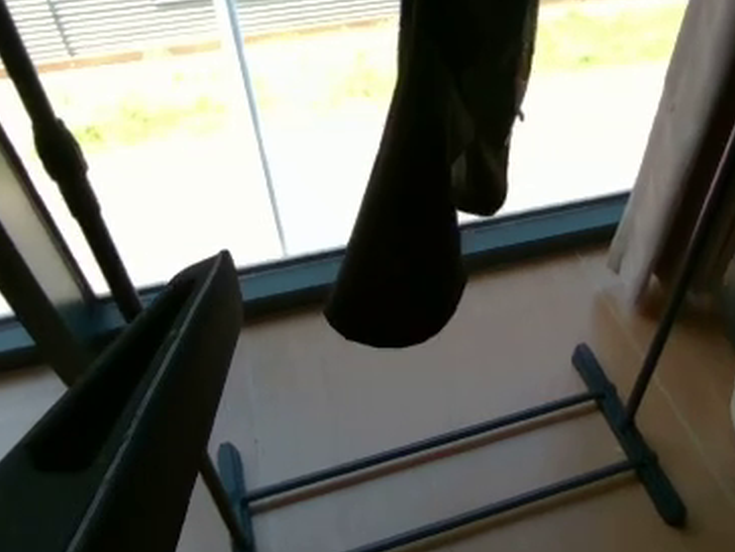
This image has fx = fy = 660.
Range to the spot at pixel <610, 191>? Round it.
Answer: 160 centimetres
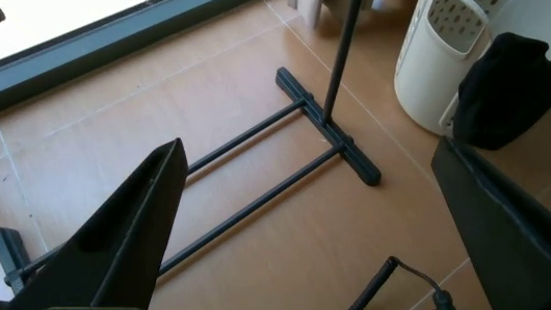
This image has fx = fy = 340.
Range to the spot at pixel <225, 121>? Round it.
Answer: 88 centimetres
